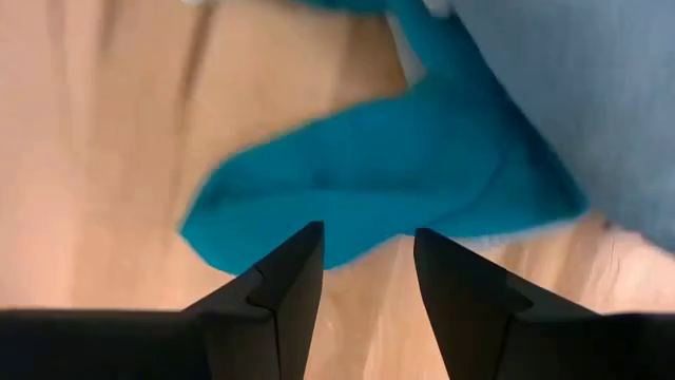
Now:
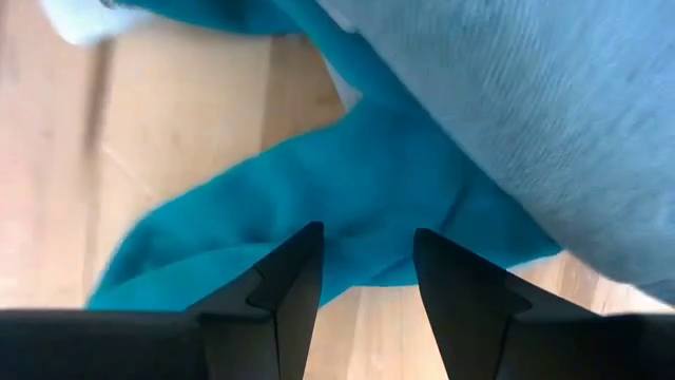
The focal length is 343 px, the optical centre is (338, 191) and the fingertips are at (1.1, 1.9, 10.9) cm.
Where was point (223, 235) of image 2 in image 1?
[293, 180]
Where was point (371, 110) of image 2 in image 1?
[437, 87]
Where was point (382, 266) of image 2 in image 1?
[425, 219]
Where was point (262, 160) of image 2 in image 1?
[332, 122]
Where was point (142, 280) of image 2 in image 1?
[221, 212]
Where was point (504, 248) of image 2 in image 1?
[530, 211]
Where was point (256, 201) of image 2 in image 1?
[322, 155]
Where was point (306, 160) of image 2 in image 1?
[369, 125]
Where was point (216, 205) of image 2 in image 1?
[290, 153]
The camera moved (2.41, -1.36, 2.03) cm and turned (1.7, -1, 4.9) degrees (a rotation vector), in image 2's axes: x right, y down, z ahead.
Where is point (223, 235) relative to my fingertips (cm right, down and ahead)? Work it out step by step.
Same point in image 1: (293, 180)
Lens distortion: small
Corrected for the turn = (293, 180) rotated by (-1.7, 1, -4.9) degrees = (299, 194)
Shift in x = 299 - 223 = 76 px
Pixels from centre = 299 - 338 = -39 px
Depth = (focal length * move right - pixels from centre * move ahead) / shift = (343 * 2.41 - (-39) * 2.03) / 76 = (826.63 - (-79.17)) / 76 = 905.8 / 76 = 11.9 cm
Right of the camera = (x - centre x) * depth / focal length = (223 - 338) * 11.9 / 343 = -4.0 cm
Down from the camera = (y - centre y) * depth / focal length = (235 - 191) * 11.9 / 343 = 1.5 cm
Offset = (right, down, depth) - fingertips = (-4.0, 1.5, 11.9) - (1.1, 1.9, 10.9) = (-5.1, -0.4, 1.0) cm
Between the fingers? no
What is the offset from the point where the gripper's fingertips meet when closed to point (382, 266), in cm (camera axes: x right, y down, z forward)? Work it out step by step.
Same point in image 1: (425, 219)
Lens distortion: small
Corrected for the turn = (425, 219) rotated by (-1.7, 1, -4.9) degrees = (434, 222)
Shift in x = 434 - 382 = 52 px
Pixels from centre = 434 - 338 = 96 px
Depth = (focal length * move right - pixels from centre * move ahead) / shift = (343 * 2.41 - 96 * 2.03) / 52 = (826.63 - 194.88) / 52 = 631.75 / 52 = 12.1 cm
Right of the camera = (x - centre x) * depth / focal length = (382 - 338) * 12.1 / 343 = 1.6 cm
Down from the camera = (y - centre y) * depth / focal length = (266 - 191) * 12.1 / 343 = 2.6 cm
Offset = (right, down, depth) - fingertips = (1.6, 2.6, 12.1) - (1.1, 1.9, 10.9) = (0.5, 0.7, 1.2) cm
Between the fingers? maybe
